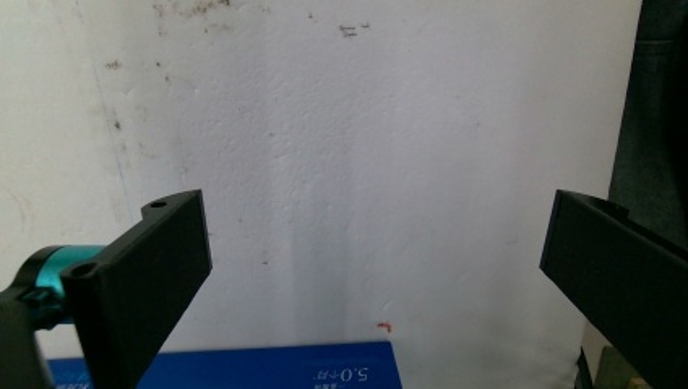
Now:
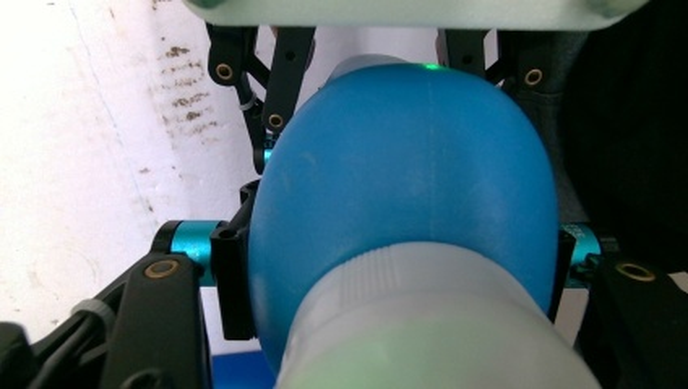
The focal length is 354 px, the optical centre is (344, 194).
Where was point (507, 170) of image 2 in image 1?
out of view
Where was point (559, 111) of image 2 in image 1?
[666, 63]
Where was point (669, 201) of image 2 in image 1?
out of view
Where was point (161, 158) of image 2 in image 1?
[141, 47]
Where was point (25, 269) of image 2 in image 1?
out of view
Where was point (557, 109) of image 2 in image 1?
[664, 61]
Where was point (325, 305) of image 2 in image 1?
moved
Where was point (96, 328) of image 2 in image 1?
on the gripper
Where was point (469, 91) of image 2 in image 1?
moved
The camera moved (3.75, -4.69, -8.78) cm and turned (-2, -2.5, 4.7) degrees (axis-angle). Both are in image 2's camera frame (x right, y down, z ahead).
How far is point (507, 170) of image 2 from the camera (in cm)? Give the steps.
Match in image 1: out of view, so can't triangulate
Estimated depth: about 8.0 cm
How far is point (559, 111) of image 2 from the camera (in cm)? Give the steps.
Match in image 1: (666, 63)
Lens distortion: small
With the camera's turn undone = (666, 63) rotated by (2, 2.5, -4.7) degrees = (687, 15)
Disparity in x = 687 - 559 = 128 px
Pixels from centre = 687 - 344 = 343 px
Depth = (focal length * move right - pixels from centre * move ahead) / disparity = (354 * 3.75 - 343 * (-8.78)) / 128 = (1327.5 - (-3011.54)) / 128 = 4339.04 / 128 = 33.9 cm
